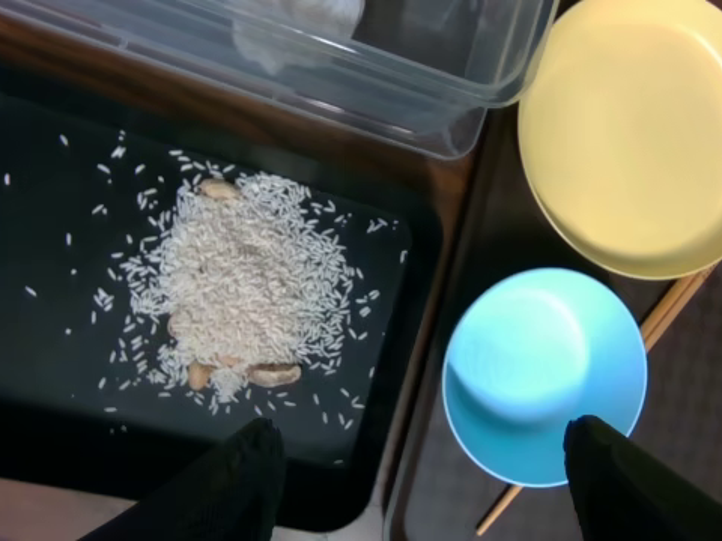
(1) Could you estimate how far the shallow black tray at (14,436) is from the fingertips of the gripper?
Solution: 273 mm
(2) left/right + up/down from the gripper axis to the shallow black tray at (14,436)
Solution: 214 mm to the left / 119 mm down
